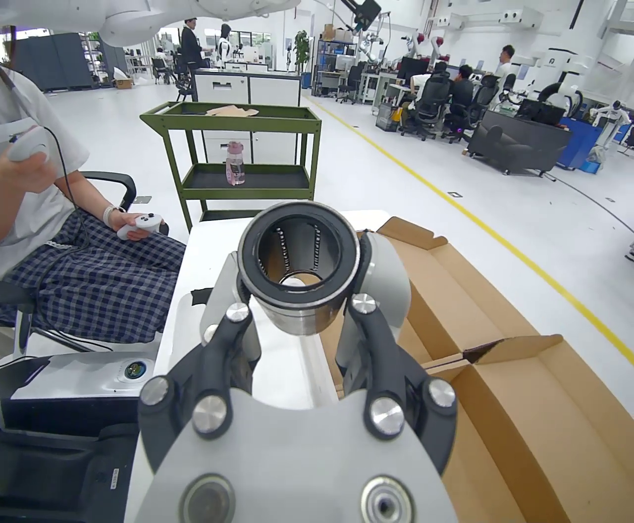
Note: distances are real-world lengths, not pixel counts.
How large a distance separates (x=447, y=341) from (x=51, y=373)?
89.7cm

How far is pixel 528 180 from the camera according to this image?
9.025ft

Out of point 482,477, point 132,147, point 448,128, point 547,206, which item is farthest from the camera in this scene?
point 448,128

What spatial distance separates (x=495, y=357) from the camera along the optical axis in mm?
331

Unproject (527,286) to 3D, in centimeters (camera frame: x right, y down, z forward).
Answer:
(138.4, 21.4, 139.8)

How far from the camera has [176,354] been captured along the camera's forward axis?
0.317 meters

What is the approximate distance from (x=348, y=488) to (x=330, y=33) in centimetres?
695.4

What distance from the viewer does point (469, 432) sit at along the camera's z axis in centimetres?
31.0

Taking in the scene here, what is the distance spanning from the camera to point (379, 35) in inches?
195.42

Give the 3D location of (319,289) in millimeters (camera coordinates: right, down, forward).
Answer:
(4, 16, 99)

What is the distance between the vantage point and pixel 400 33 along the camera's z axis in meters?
4.977

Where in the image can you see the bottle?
[235,163]

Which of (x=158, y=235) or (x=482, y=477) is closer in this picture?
(x=482, y=477)

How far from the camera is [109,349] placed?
62.6 cm

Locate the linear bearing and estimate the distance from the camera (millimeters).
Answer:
[298,312], 98 millimeters

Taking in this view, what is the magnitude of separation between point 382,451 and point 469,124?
4843mm

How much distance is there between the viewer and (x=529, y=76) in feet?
9.156

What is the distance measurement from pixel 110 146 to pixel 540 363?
12.266ft

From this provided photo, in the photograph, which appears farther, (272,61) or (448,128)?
(272,61)

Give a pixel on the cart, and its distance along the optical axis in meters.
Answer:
(233, 143), 1.203 meters
